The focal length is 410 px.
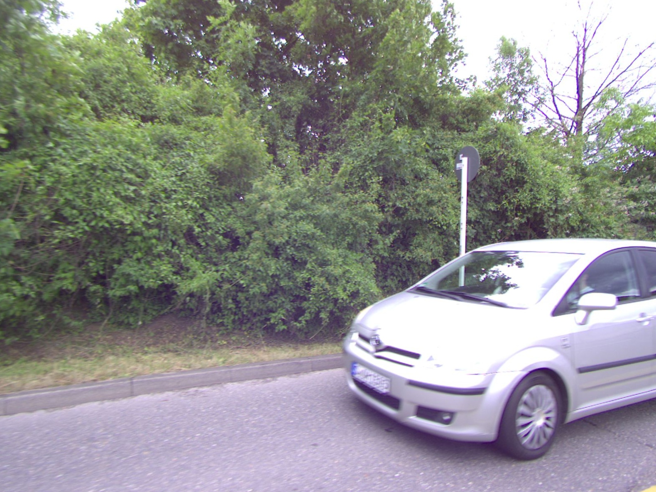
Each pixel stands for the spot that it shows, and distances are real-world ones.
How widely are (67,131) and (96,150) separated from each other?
15.5 inches

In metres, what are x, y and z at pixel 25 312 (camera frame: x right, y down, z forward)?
(-3.59, 0.76, 4.63)

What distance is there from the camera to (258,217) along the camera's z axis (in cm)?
577

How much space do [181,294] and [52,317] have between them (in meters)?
1.66

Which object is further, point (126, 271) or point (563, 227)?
point (563, 227)

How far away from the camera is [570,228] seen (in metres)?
10.3

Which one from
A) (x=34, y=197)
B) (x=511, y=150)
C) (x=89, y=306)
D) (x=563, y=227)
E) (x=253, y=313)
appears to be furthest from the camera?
(x=563, y=227)

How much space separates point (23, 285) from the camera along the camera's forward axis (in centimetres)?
425

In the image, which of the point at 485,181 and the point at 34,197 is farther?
the point at 485,181

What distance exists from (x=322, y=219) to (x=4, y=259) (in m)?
4.09

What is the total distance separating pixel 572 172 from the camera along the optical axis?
33.4ft

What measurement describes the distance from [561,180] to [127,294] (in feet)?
29.0

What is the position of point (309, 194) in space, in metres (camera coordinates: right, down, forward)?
(-0.32, -0.86, 7.02)

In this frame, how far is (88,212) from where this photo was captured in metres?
4.71

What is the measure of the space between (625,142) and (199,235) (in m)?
14.7

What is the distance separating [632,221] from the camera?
36.9 ft

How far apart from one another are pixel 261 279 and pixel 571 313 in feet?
12.4

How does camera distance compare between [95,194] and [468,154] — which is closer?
[95,194]

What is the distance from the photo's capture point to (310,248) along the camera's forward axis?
617 cm

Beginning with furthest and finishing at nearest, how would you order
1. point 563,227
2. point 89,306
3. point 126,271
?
point 563,227
point 89,306
point 126,271

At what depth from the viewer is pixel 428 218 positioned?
30.2ft

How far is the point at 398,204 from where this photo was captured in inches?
347

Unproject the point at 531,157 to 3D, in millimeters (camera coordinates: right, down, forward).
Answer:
(4355, -1830, 9102)
